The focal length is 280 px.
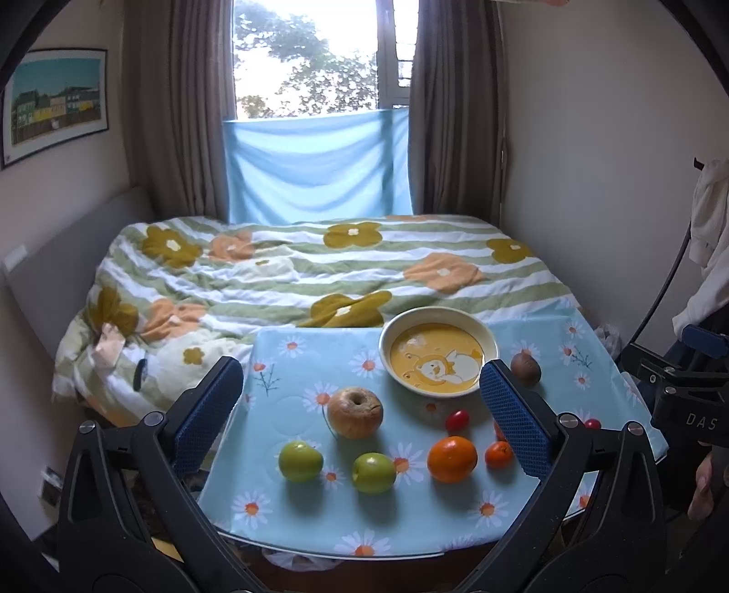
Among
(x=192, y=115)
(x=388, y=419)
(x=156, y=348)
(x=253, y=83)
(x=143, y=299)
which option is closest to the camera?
(x=388, y=419)

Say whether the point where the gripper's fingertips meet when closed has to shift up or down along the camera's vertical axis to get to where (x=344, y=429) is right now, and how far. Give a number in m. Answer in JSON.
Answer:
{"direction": "down", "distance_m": 0.150}

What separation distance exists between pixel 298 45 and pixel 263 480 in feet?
6.116

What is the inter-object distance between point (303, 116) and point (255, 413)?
60.92 inches

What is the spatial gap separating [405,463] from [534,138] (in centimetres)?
144.6

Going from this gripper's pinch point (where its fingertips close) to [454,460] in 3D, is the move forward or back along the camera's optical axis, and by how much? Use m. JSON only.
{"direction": "forward", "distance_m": 0.127}

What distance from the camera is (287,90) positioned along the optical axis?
1327 mm

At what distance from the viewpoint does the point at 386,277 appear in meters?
1.005

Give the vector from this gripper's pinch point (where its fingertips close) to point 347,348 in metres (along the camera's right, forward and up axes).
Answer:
(-0.027, 0.355, -0.089)

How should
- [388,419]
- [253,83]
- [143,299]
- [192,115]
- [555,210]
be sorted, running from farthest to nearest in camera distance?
[253,83], [192,115], [555,210], [143,299], [388,419]

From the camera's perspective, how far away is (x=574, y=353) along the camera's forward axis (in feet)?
1.371

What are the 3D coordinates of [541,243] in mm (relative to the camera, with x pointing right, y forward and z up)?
(883, 1183, 175)

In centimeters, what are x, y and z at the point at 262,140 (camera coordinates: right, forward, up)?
(-58.5, 142.6, 80.8)

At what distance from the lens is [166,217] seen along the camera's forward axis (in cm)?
136.9

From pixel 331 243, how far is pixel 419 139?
77.7cm

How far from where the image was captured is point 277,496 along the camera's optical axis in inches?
10.23

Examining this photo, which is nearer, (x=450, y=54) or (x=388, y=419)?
(x=388, y=419)

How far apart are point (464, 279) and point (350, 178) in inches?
39.08

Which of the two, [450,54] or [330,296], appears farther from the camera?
[450,54]

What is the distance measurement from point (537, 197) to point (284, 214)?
1444 mm

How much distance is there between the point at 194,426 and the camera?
0.067m

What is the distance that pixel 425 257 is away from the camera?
110.5 cm

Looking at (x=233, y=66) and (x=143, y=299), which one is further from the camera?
(x=233, y=66)

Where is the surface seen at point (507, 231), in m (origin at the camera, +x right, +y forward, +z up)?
(0.850, 1.477, 0.279)

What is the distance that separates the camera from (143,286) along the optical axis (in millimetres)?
855

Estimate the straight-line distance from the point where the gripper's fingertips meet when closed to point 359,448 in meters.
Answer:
0.272

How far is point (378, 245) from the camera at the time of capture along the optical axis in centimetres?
118.4
